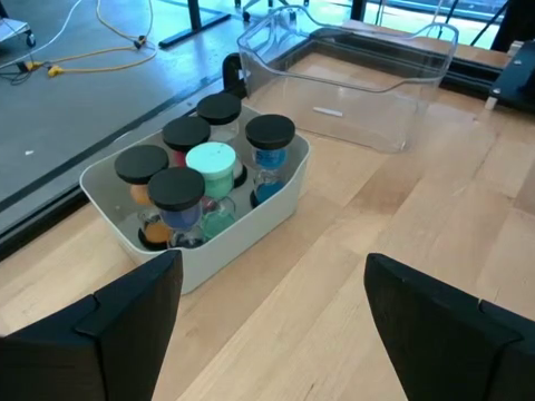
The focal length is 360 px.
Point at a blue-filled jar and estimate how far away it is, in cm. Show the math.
Pixel: (176, 184)
Edges: (157, 207), (201, 207)
Apparent size = 201 − 157 = 44 px
True size ≈ 3.5 cm
Distance from the camera = focal length × true size ÷ apparent size = 360 × 3.5 ÷ 44 = 28.6 cm
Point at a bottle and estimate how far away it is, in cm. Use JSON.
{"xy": [142, 160], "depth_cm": 31.5}
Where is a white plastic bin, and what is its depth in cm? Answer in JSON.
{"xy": [206, 260], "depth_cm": 32.0}
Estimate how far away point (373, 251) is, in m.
0.36
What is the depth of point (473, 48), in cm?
64.0
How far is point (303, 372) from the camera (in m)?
0.28
